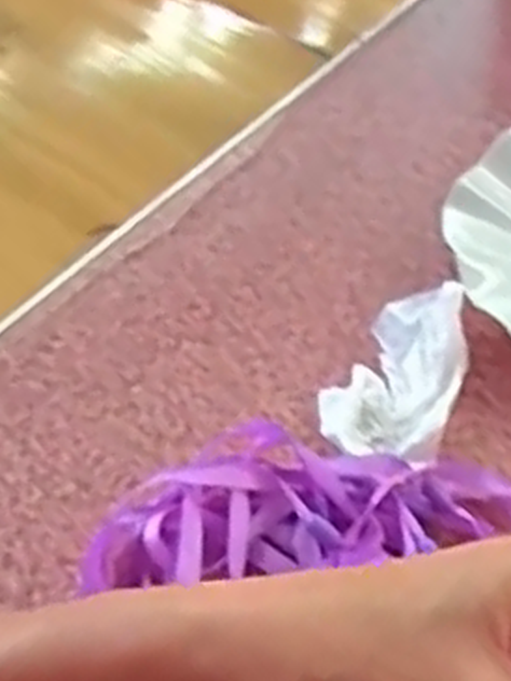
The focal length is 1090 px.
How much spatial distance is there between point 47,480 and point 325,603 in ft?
0.758

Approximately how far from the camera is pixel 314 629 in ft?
1.002

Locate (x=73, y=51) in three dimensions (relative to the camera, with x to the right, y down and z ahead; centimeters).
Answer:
(-14.1, -22.6, 84.8)

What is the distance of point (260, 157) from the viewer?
0.620 meters

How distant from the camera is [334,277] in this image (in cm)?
56.8

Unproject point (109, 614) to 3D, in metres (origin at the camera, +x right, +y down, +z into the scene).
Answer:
(-0.041, 0.078, 0.325)

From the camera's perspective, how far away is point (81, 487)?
0.510m

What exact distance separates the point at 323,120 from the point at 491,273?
0.501 ft

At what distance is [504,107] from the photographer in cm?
64.5

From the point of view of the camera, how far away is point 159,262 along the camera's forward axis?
0.580 meters

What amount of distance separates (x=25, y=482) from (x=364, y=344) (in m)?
0.174

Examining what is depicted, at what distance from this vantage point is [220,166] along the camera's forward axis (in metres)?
0.620

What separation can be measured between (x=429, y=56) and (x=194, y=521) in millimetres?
349

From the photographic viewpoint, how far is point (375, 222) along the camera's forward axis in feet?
1.909

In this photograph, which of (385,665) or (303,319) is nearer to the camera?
(385,665)

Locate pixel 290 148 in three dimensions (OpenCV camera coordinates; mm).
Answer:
(20, -111, 624)

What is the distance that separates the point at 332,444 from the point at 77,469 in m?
0.118

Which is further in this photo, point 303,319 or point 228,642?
point 303,319

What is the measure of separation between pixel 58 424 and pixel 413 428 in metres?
0.168

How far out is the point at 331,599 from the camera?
0.311 m
